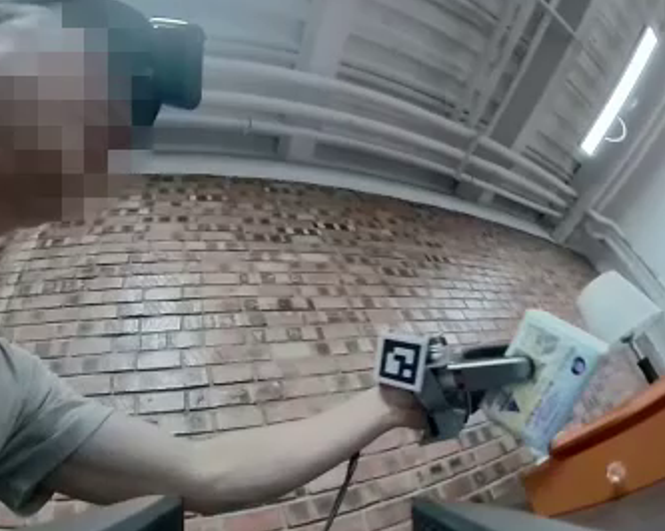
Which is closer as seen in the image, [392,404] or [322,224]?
[392,404]

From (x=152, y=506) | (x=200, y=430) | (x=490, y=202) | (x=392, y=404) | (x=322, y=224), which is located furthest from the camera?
(x=490, y=202)

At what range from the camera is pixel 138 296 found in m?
0.72

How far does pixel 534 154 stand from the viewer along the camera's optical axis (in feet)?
8.81

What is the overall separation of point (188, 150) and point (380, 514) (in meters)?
1.80

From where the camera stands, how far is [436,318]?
1070 millimetres

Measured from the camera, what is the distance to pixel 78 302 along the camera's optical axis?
0.64 meters

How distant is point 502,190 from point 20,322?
9.339 feet

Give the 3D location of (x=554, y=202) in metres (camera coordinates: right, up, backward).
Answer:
(2.088, 0.694, -2.700)

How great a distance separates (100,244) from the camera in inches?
32.55

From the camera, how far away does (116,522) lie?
0.04 meters

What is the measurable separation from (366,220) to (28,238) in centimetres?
137.6

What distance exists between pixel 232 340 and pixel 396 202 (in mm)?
1388

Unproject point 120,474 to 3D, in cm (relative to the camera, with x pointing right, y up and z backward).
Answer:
(-18.8, -17.6, -18.3)

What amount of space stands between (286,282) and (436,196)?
5.334 feet

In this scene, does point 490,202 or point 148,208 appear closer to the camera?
point 148,208

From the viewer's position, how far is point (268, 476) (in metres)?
0.24

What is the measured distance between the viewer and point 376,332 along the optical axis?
2.966 feet

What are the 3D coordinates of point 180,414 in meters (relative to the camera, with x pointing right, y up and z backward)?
(-0.315, -0.297, -0.520)

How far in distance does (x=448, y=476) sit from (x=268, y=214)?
110.4cm

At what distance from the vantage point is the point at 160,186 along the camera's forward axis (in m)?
1.19

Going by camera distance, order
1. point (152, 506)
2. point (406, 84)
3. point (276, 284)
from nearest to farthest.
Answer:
point (152, 506) → point (276, 284) → point (406, 84)

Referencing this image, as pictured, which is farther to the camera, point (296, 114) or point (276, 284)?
point (296, 114)
